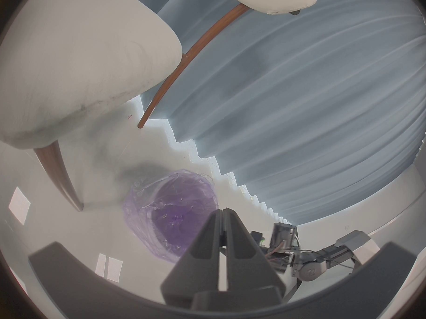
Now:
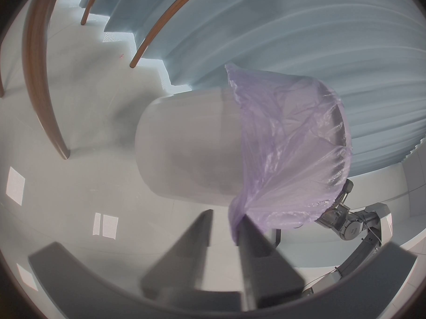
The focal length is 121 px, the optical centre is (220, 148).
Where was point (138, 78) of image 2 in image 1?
[145, 137]
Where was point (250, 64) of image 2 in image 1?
[246, 119]
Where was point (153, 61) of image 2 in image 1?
[159, 121]
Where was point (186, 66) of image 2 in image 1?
[188, 126]
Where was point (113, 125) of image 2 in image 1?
[123, 182]
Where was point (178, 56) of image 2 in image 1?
[181, 116]
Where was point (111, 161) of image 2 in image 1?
[120, 216]
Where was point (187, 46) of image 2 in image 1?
[187, 107]
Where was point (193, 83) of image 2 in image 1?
[197, 138]
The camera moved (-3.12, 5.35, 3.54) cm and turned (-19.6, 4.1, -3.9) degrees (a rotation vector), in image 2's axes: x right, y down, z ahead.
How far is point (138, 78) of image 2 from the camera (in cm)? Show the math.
Match in image 1: (145, 137)
Lens distortion: too large to triangulate
Depth ≈ 41.0 cm
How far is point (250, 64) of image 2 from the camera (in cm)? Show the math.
Match in image 1: (246, 119)
Lens distortion: too large to triangulate
Depth ≈ 45.3 cm
